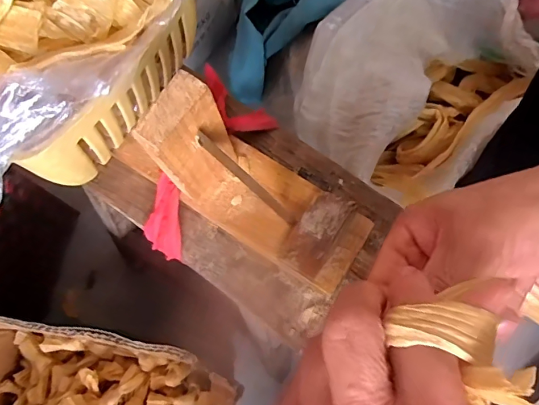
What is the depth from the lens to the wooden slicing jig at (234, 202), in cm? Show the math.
Opposite edges: (150, 108), (348, 269)
Physical size across the view ≈ 15.4 cm
Size in the image = √((348 - 150)² + (269 - 108)²) = 255 px
Focal length ≈ 460 px
Distance from the camera = focal length · physical size / size in the image = 460 · 15.4 / 255 = 27.8 cm
